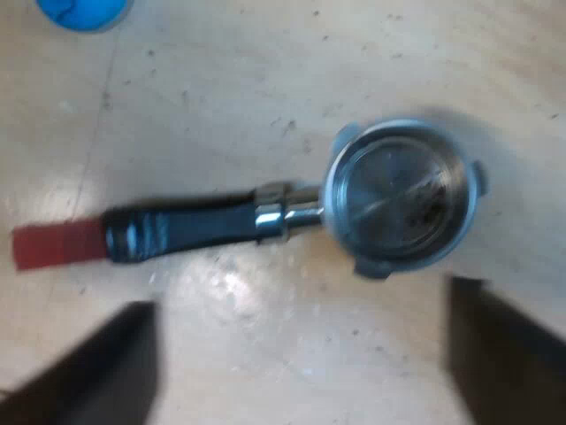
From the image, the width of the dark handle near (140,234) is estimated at 21 mm.
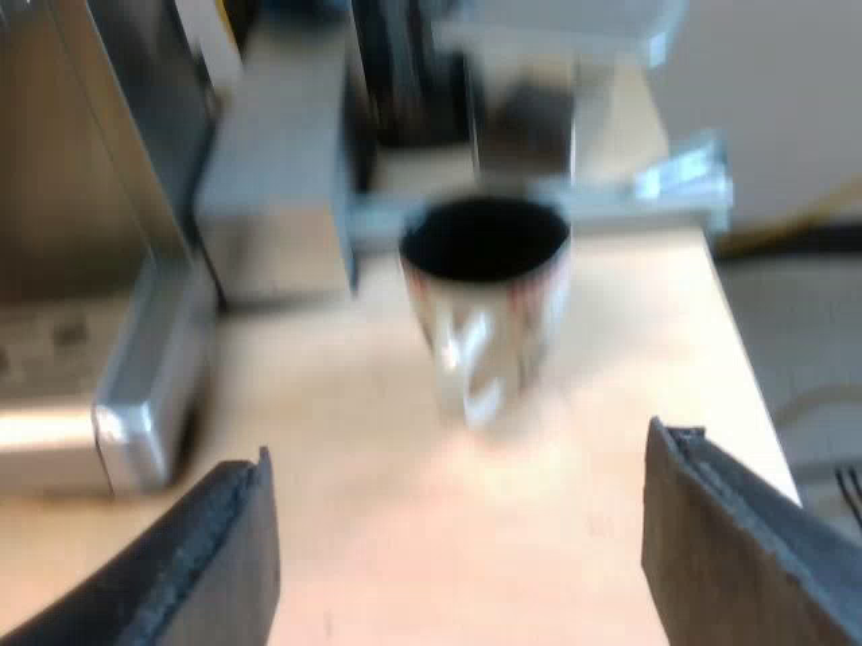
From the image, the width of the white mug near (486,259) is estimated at 75 mm.
